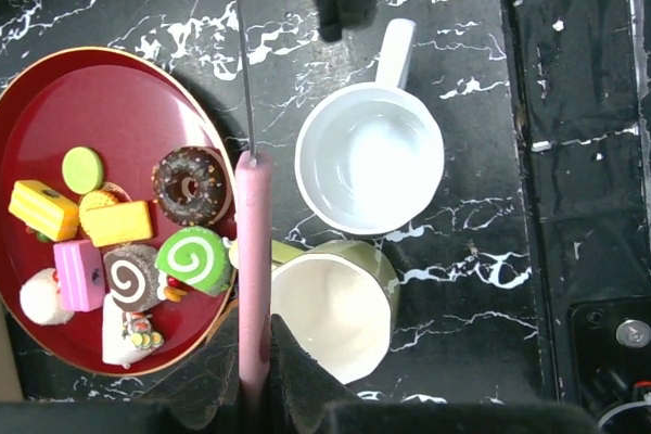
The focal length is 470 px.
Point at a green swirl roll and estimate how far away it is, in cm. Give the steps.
Position in the image: (194, 260)
Endpoints: (186, 284), (212, 231)
Size in the image = sqrt((212 - 186)**2 + (284 - 231)**2) = 59 px
Real size ~ 4.8 cm
Distance from the camera = focal length * real size / size in the image = 470 * 4.8 / 59 = 38.2 cm
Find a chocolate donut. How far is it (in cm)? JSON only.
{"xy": [189, 186], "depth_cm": 40.3}
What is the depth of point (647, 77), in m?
0.29
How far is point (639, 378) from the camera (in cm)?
32.4
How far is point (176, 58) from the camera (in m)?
0.40
